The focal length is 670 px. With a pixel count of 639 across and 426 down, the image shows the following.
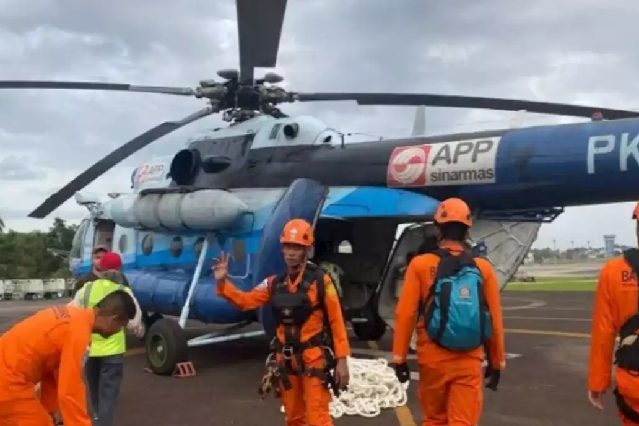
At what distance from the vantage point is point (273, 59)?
386 inches

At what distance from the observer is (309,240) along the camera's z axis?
5.14 metres

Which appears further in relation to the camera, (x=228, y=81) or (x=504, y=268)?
(x=228, y=81)

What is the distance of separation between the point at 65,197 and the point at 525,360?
809cm

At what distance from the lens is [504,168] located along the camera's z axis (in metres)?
8.91

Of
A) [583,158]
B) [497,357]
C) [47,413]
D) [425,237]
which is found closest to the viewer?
[47,413]

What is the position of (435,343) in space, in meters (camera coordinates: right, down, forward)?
(0.74, 0.84, 4.22)

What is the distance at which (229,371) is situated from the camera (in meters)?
9.69

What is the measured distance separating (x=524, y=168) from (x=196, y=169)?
560 centimetres

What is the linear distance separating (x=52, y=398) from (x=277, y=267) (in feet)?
16.4

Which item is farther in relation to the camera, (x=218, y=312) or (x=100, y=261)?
(x=218, y=312)

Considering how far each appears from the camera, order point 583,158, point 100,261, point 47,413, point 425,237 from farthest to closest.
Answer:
point 425,237 → point 583,158 → point 100,261 → point 47,413

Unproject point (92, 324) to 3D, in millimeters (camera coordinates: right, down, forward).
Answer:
(-1283, 633, 3827)

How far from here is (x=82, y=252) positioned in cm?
1317

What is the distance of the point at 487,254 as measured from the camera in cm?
955

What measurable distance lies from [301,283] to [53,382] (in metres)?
1.84

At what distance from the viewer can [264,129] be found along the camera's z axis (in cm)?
1108

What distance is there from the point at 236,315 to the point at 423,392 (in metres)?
5.65

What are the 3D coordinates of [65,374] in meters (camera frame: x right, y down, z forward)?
(-1.32, 0.84, 3.54)

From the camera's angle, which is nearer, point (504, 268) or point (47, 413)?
point (47, 413)

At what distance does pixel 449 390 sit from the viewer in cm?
426

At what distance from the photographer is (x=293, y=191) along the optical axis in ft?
29.2

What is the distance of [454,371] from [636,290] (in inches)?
47.7
